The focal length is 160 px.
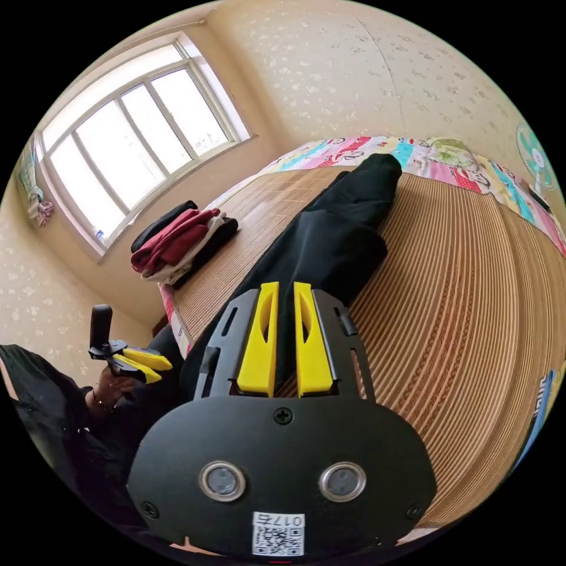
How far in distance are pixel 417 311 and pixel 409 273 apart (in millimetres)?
67

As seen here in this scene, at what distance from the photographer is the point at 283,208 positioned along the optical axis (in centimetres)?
48.6

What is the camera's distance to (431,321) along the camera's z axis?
167mm

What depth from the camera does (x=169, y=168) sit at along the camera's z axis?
3.433 feet

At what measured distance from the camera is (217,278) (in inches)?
15.58

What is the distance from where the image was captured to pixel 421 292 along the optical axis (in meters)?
0.195

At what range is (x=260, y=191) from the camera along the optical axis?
685 mm

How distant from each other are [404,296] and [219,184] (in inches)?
62.69

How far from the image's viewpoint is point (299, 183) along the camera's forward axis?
22.79 inches

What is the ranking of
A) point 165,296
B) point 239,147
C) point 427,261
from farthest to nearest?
point 239,147, point 165,296, point 427,261

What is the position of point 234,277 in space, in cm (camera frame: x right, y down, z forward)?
(-11.3, -2.6, 36.9)

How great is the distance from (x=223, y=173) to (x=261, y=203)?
104.8 centimetres

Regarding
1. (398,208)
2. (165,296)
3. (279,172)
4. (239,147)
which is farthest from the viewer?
(239,147)

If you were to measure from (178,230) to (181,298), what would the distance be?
0.196 meters

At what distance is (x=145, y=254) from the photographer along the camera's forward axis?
36.6 centimetres

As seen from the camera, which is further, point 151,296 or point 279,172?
point 151,296

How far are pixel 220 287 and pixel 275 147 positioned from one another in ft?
5.879

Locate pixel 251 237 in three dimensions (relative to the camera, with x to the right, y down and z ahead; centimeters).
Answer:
(-9.3, -14.6, 45.1)

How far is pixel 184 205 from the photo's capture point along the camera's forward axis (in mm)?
602

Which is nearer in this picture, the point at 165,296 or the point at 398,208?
the point at 398,208

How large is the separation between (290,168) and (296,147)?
88.7 cm

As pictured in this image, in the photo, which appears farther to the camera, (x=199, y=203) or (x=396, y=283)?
(x=199, y=203)

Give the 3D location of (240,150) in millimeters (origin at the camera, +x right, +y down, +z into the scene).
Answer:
(-413, -1296, 1196)
